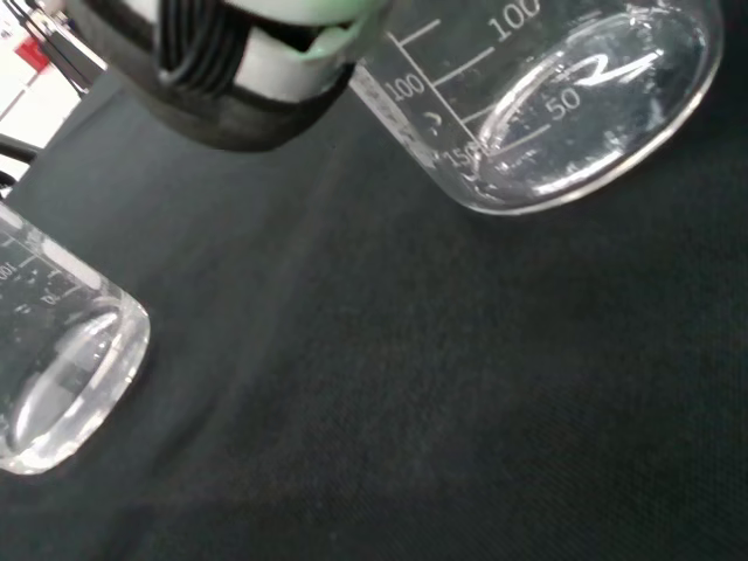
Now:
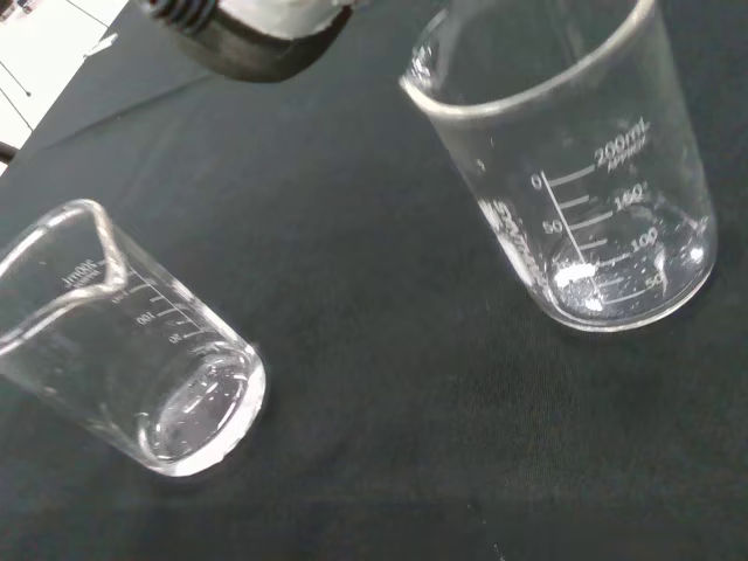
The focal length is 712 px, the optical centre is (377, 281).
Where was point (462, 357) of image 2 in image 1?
[368, 277]
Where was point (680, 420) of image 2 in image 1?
[683, 327]
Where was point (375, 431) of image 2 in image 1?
[240, 397]
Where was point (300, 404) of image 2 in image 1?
[174, 369]
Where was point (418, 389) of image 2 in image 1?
[305, 331]
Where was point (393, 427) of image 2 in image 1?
[262, 388]
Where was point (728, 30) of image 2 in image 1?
out of view
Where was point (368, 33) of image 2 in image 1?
out of view
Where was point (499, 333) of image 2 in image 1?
[421, 235]
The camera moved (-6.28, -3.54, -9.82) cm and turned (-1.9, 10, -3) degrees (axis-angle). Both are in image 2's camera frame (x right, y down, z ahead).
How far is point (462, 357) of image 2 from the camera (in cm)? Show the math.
In image 1: (368, 277)
Lens distortion: small
Corrected for the turn = (368, 277) rotated by (1.9, -10, 3) degrees = (243, 249)
Parallax in x = 243 − 462 = -219 px
Pixels from centre = 243 − 377 = -134 px
Depth = (focal length × move right − pixels from centre × move ahead) ÷ parallax = (712 × (-6.28) − (-134) × (-9.82)) ÷ (-219) = (-4471.36 − 1315.88) ÷ (-219) = -5787.24 ÷ (-219) = 26.4 cm
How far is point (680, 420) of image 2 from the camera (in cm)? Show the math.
In image 1: (683, 327)
Lens distortion: small
Corrected for the turn = (683, 327) rotated by (1.9, -10, 3) degrees = (542, 313)
Parallax in x = 542 − 680 = -138 px
Pixels from centre = 542 − 377 = 165 px
Depth = (focal length × move right − pixels from centre × move ahead) ÷ parallax = (712 × (-6.28) − 165 × (-9.82)) ÷ (-138) = (-4471.36 − (-1620.3)) ÷ (-138) = -2851.06 ÷ (-138) = 20.7 cm
